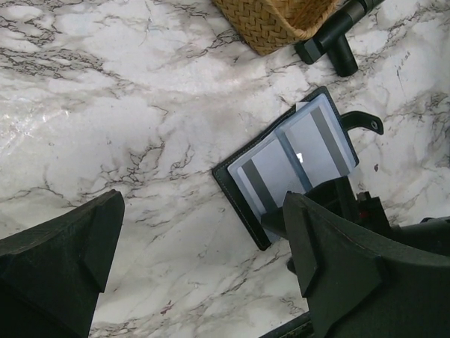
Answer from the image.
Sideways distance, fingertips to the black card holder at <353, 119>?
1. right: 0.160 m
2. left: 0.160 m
1
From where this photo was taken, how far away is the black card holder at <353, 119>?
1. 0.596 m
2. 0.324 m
2
